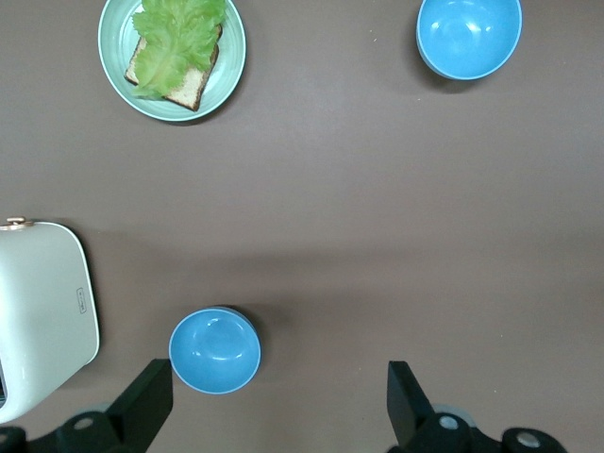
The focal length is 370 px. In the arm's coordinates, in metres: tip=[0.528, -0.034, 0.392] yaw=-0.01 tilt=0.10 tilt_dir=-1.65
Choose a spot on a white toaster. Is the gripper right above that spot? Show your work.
White toaster: pixel (49, 325)
Where the gripper would land: (299, 221)
Error right in the image: about -0.321 m
Error up in the image: about -0.108 m
Image right, in the arm's axes = (cos(yaw), sin(yaw)) = (cos(-0.01), sin(-0.01)) = (1.000, -0.010)
Image up, in the arm's axes = (-sin(yaw), cos(yaw)) = (0.010, 1.000)
Move = error right * image right + error up * image up = -0.321 * (1.000, -0.010) + (-0.108) * (0.010, 1.000) = (-0.322, -0.105) m
Target = tip + move = (0.528, -0.034) + (-0.322, -0.105) = (0.206, -0.139) m
Distance to move = sqrt((-0.322)^2 + (-0.105)^2) = 0.339 m
Lined up (within 0.02 m)? 0.339 >= 0.02, so no
